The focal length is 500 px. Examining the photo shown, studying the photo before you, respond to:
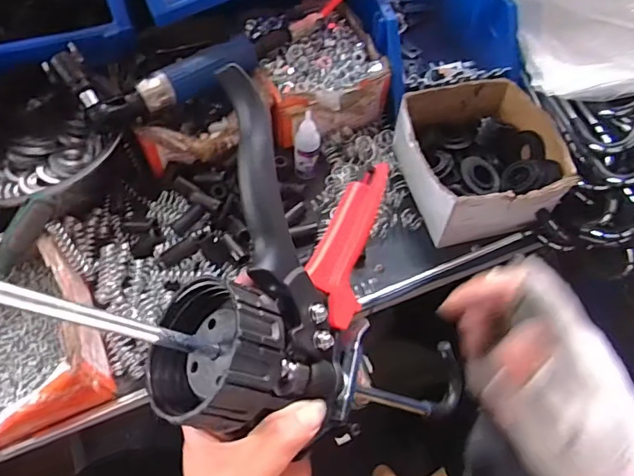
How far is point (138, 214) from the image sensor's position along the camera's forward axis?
49.1 centimetres

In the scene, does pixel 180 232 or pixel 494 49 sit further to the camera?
pixel 494 49

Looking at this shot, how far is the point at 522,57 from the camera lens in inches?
20.97

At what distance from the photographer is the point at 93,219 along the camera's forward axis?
1.570 ft

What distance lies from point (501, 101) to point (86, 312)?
0.482 m

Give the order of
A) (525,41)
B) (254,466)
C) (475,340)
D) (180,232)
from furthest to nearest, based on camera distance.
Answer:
(525,41)
(180,232)
(475,340)
(254,466)

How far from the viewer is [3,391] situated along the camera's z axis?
37.6 centimetres

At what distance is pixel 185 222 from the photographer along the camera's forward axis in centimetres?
46.3

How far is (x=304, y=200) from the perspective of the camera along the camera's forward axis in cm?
51.2

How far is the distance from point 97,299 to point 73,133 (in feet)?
0.578

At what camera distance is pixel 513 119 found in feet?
1.764

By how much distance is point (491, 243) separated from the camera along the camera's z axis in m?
0.501

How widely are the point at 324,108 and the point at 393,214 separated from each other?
0.133m

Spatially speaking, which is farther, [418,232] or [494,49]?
[494,49]

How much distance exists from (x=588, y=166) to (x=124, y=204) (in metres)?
0.442

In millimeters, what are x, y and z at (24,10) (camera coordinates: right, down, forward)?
(-298, -232, 510)

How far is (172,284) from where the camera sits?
44.5cm

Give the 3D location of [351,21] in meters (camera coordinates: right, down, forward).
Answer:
(0.039, -0.248, 0.575)

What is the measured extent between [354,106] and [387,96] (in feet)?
0.167

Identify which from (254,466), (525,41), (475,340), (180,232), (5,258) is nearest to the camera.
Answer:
(254,466)

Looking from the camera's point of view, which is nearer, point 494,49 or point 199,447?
point 199,447

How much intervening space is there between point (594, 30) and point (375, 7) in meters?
0.218

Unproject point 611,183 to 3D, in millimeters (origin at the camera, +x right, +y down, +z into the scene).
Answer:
(263, -48, 446)
